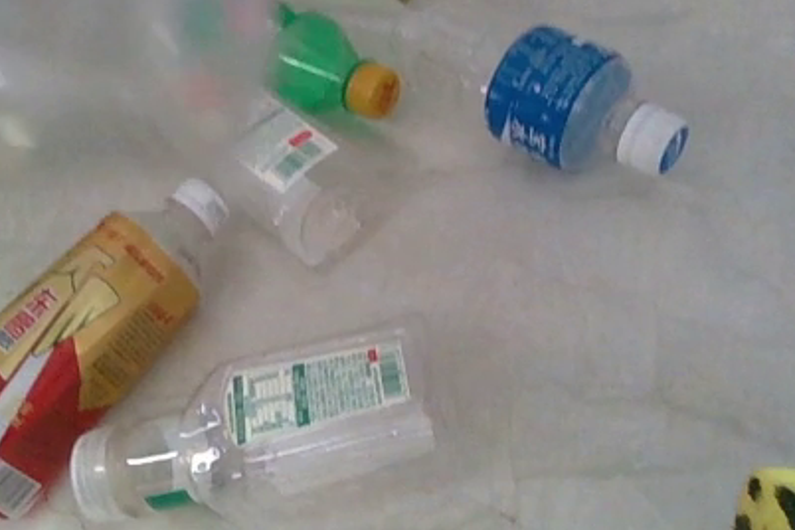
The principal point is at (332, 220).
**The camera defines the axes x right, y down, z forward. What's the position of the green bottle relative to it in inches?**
(-0.2, -3.2, 17.3)

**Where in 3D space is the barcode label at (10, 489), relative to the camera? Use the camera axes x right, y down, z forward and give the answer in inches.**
(-5.6, 4.7, 13.4)

